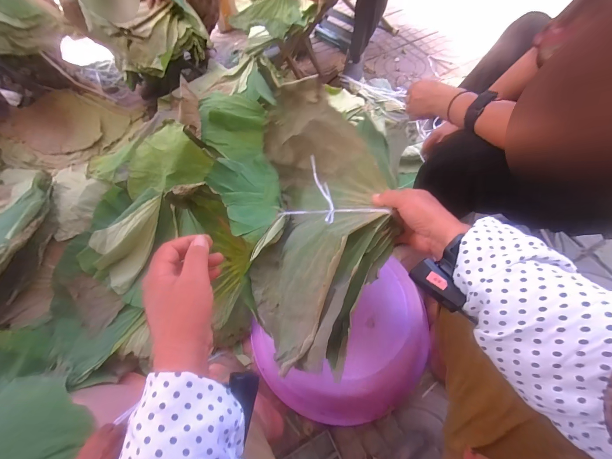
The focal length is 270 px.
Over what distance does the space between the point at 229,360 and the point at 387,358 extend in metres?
0.460

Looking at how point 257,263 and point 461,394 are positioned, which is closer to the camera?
point 461,394

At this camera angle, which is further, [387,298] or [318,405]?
[318,405]

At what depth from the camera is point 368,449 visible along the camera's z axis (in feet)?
2.127

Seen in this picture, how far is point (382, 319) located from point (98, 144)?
4.535ft

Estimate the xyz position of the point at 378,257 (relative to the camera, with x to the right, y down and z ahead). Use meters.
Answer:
(0.115, 0.045, 0.431)

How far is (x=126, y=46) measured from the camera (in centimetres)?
98.3

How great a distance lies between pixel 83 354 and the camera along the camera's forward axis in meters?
0.750

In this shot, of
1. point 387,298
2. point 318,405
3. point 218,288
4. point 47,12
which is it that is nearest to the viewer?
point 387,298

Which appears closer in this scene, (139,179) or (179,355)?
(179,355)

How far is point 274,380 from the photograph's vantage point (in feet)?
2.346

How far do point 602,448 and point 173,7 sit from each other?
160.6 centimetres

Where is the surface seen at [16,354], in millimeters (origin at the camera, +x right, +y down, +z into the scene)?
(-788, 340, 737)

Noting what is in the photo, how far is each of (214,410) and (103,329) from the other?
72.8 cm

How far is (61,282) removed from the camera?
2.643ft

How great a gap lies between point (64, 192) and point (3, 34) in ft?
2.625

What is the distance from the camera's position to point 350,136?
1.623 feet

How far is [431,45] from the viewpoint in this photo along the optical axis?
4.757 ft

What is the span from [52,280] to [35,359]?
21.3 centimetres

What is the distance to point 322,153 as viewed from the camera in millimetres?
532

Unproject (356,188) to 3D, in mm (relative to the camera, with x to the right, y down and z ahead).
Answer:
(91, -75, 494)

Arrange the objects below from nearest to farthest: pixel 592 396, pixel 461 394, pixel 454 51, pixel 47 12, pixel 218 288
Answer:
pixel 592 396 < pixel 461 394 < pixel 218 288 < pixel 47 12 < pixel 454 51

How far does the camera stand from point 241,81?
1.040 meters
